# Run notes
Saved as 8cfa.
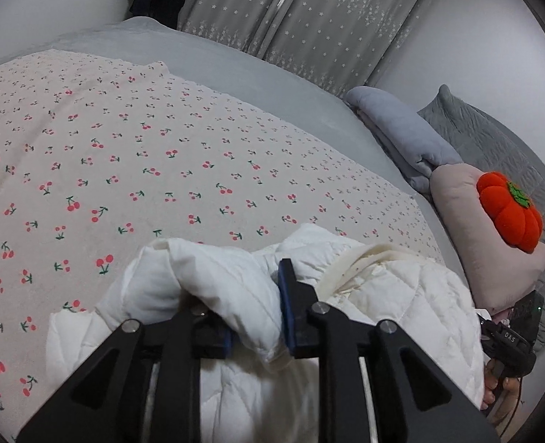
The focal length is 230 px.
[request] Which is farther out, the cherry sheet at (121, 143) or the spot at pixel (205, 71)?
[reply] The spot at pixel (205, 71)
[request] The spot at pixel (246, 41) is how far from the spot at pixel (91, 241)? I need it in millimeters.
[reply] Around 2067mm
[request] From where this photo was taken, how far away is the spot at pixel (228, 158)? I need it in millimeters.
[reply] Around 273mm
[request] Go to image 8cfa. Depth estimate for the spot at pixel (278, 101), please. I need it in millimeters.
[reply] Around 548mm
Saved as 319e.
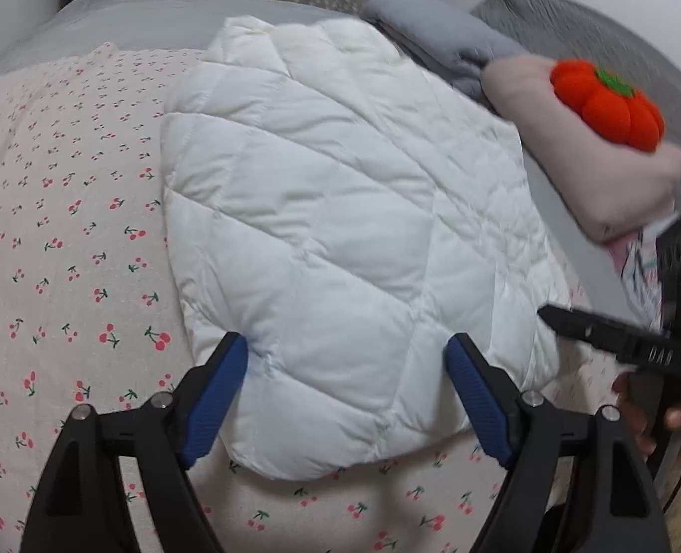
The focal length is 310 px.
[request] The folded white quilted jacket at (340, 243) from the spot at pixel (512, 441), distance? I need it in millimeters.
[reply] Around 92mm
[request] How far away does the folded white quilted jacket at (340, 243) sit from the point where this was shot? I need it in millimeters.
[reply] Around 119mm
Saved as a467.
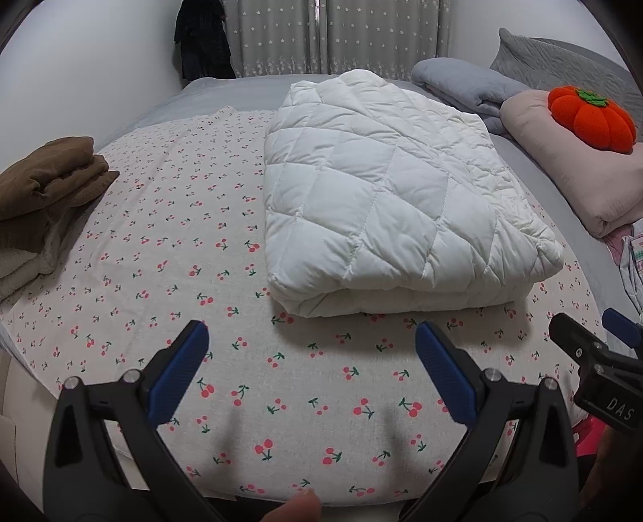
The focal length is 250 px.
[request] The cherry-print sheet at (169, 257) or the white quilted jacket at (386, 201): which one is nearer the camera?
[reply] The white quilted jacket
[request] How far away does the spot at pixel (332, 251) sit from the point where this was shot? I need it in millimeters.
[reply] Around 162mm
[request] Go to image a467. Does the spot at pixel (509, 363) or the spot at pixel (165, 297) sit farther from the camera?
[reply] The spot at pixel (165, 297)
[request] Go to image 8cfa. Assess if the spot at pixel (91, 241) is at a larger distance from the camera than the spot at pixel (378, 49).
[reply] No
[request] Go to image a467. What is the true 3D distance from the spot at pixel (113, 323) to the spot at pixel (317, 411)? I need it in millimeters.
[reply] Around 230mm
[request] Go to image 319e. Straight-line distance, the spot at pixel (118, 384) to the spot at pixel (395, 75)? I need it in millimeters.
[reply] Around 255mm
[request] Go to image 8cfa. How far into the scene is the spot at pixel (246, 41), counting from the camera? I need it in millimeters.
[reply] Around 1484mm
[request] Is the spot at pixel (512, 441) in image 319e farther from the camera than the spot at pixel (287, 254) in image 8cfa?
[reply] No
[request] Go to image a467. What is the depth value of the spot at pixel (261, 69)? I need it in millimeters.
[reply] Around 1662mm
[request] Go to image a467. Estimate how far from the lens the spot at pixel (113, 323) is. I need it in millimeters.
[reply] Around 199mm
